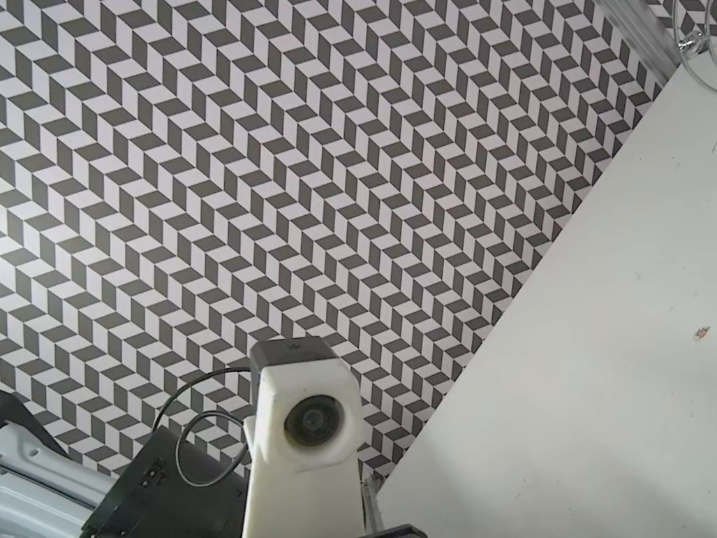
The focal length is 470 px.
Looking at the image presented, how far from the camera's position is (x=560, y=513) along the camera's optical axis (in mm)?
306

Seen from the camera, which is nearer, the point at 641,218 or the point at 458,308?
the point at 641,218

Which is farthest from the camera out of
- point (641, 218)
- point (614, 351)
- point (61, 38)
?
point (61, 38)

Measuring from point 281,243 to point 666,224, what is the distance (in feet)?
1.432

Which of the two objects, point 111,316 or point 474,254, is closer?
point 111,316

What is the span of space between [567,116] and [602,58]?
9.0 cm

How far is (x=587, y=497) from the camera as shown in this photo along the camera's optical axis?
0.297 m

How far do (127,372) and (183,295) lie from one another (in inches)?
4.52

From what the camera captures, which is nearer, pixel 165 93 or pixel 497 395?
pixel 497 395

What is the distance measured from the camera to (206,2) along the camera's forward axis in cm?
60.4

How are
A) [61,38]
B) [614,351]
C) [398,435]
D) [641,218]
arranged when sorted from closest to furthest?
1. [614,351]
2. [641,218]
3. [61,38]
4. [398,435]

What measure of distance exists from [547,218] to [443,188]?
0.163 metres

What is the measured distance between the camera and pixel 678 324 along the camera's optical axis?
13.25 inches

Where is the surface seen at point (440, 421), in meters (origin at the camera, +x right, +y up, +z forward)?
(0.109, -0.184, 0.571)

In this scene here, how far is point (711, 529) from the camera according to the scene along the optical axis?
0.217 meters

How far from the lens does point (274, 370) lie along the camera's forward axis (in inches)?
6.30

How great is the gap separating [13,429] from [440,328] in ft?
1.590

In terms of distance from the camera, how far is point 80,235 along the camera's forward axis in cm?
59.0

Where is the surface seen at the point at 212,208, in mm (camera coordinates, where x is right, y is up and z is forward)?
(-175, 64, 612)

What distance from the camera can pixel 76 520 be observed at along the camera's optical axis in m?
0.331

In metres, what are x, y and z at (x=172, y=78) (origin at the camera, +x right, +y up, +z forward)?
(-0.210, 0.199, 0.600)

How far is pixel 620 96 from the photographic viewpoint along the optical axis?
690 millimetres

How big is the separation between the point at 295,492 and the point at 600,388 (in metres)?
0.297
